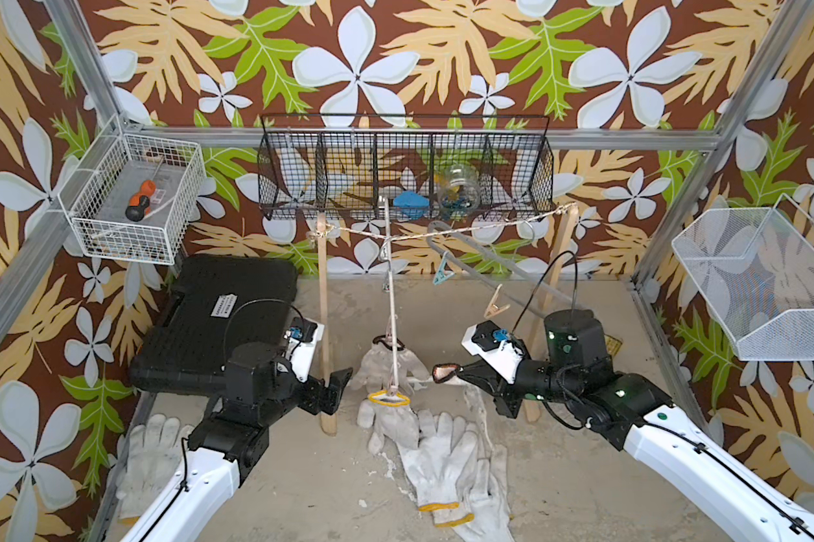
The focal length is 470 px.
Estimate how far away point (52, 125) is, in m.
0.777
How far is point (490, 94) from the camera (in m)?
0.901
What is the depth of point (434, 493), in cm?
85.9
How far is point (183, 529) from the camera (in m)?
0.480
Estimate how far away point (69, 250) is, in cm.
81.0
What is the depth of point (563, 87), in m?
0.892
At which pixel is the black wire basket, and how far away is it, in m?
(356, 166), 1.007 m
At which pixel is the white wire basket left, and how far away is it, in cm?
(135, 195), 81.7 cm
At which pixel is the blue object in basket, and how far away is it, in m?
(409, 203), 0.959 m
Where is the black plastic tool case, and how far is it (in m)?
(199, 334), 1.034 m
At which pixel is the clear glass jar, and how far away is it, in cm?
(461, 195), 99.5 cm
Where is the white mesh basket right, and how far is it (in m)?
(778, 286), 0.827 m
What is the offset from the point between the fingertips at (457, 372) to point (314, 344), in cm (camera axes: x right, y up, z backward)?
-21.9, 4.6, 4.0
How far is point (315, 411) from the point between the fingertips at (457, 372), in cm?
23.0
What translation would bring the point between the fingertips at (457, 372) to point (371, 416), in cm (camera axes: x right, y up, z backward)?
-14.3, -10.0, -15.7
